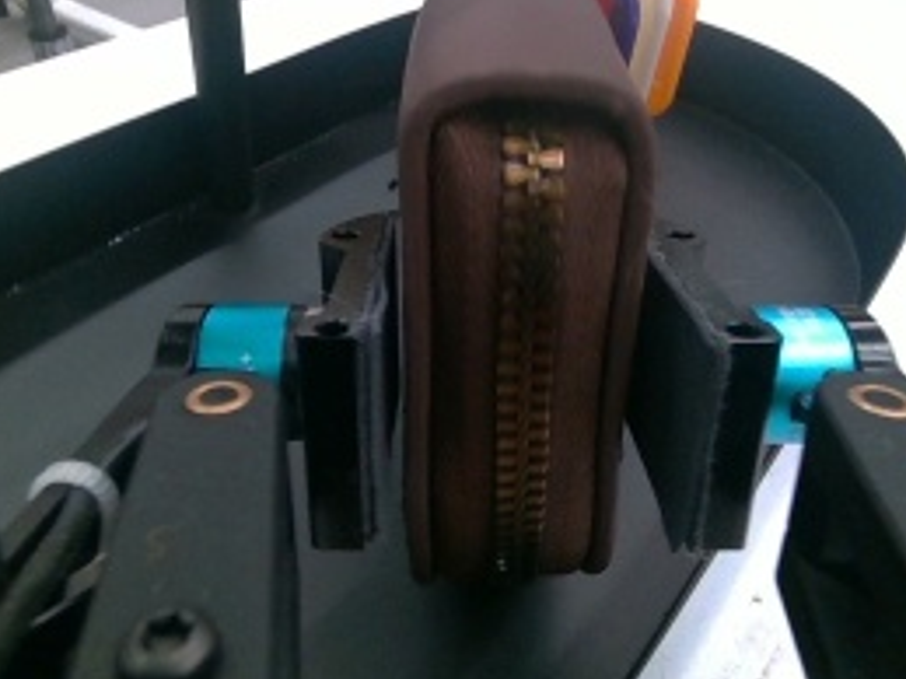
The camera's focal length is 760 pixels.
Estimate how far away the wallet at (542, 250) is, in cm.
8.1
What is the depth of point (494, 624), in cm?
12.6
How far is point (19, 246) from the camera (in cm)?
16.9
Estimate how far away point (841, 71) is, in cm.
29.6
